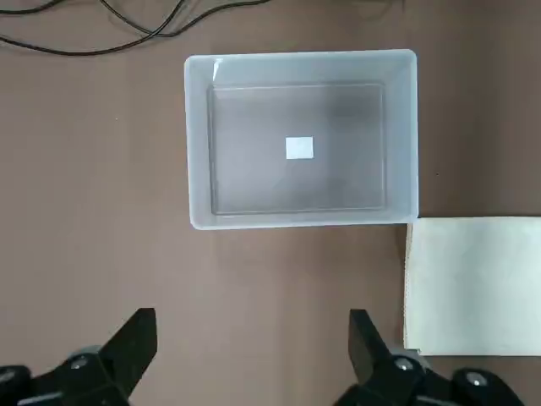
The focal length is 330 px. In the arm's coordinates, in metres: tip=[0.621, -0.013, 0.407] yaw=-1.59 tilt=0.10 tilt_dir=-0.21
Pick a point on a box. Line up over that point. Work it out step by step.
Box: at (299, 139)
Going straight down, the gripper lands at: (266, 230)
Offset right in the picture ≈ 0.057 m
Offset up in the picture ≈ 0.154 m
Picture right, in the arm's axes = (cos(yaw), sin(yaw)) = (cos(-1.59), sin(-1.59)) = (-0.019, -1.000)
Picture up, in the arm's axes = (-sin(yaw), cos(yaw)) = (1.000, -0.019)
Move = offset right × picture right + offset up × picture up = 0.057 × (-0.019, -1.000) + 0.154 × (1.000, -0.019) = (0.153, -0.060) m
Goal = tip + move = (0.621, -0.013) + (0.153, -0.060) = (0.774, -0.073) m
Length of the move = √(0.153² + (-0.060)²) = 0.164 m
Lined up to begin with (within 0.02 m)? 0.164 ≥ 0.02, so no
